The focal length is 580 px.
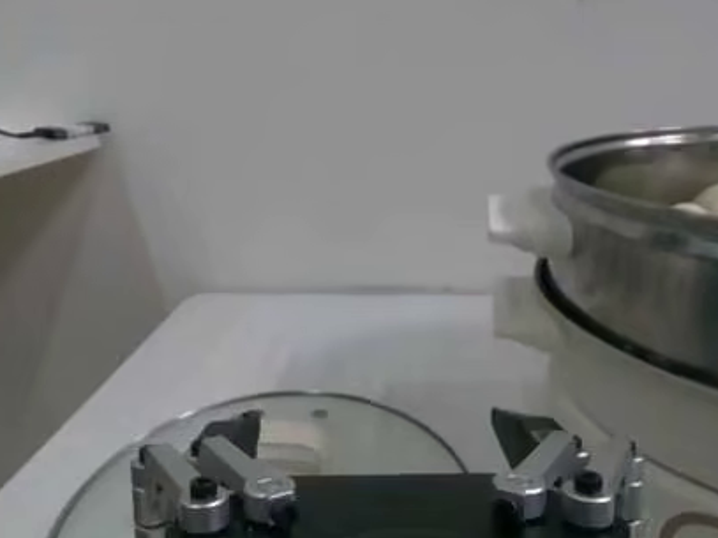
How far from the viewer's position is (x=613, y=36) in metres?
0.60

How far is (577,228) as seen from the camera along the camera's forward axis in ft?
1.00

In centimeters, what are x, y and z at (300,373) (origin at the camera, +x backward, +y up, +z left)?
(-56.1, -10.1, 5.7)

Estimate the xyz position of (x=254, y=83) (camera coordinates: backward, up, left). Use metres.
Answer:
(-0.674, 0.214, 0.121)

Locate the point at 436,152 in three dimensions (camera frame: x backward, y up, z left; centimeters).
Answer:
(-67.1, 13.3, -8.9)

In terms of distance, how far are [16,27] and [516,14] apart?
581 mm

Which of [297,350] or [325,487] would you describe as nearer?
[325,487]

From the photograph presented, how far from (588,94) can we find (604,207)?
1.326 feet

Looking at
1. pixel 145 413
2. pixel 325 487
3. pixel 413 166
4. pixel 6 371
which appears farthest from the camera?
pixel 6 371

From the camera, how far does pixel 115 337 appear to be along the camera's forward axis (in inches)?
31.83

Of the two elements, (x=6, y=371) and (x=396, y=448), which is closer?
(x=396, y=448)

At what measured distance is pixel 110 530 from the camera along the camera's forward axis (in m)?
0.38

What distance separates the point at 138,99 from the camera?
0.70 meters

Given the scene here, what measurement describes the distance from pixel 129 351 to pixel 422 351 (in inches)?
17.70

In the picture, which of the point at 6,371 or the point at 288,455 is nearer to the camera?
the point at 288,455

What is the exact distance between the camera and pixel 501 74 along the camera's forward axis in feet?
2.07

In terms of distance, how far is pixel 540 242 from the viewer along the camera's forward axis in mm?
319

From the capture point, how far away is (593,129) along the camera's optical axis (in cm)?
63.8

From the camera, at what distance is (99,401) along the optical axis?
530mm

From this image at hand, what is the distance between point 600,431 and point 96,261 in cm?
67.5

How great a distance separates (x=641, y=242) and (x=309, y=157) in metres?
0.49

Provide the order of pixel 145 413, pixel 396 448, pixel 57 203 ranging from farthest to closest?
pixel 57 203, pixel 145 413, pixel 396 448

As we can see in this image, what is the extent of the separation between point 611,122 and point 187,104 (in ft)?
1.58
